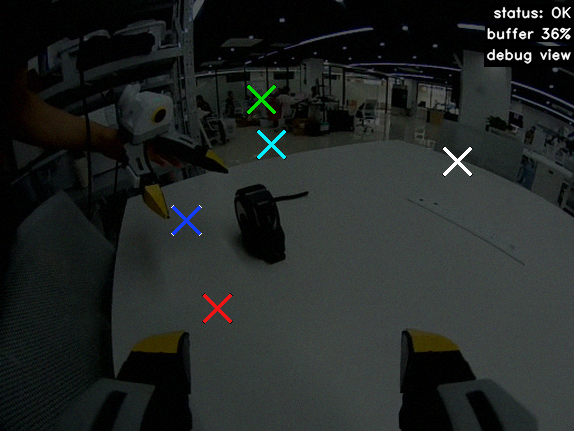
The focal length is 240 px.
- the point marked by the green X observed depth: 5559 mm
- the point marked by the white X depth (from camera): 767 mm
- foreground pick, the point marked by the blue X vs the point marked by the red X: the point marked by the red X
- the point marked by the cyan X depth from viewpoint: 4170 mm
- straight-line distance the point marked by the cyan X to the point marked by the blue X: 3962 mm
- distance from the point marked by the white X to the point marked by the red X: 994 mm
